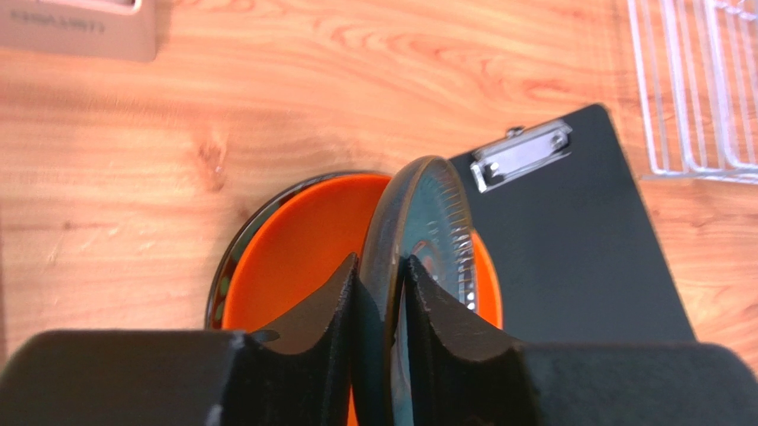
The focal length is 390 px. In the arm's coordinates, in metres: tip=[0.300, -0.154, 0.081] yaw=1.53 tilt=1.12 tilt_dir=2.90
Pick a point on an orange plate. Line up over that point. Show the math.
Orange plate: pixel (294, 266)
Where the gripper would land: (332, 275)
Error right in the image ≈ -0.024 m
Error up in the image ≈ 0.002 m
Image right, in the arm's axes = (cos(yaw), sin(yaw)) = (cos(1.53), sin(1.53)) = (0.041, 0.999)
Image up, in the arm's axes = (-sin(yaw), cos(yaw)) = (-0.999, 0.041)
Move = error right · image right + error up · image up = -0.024 · (0.041, 0.999) + 0.002 · (-0.999, 0.041) = (-0.003, -0.024) m
Target = tip + move = (0.300, -0.154) + (-0.003, -0.024) = (0.297, -0.178) m
Length of the move = √((-0.003)² + (-0.024)²) = 0.024 m
Lined up before the move (within 0.02 m)? 0.024 ≥ 0.02, so no
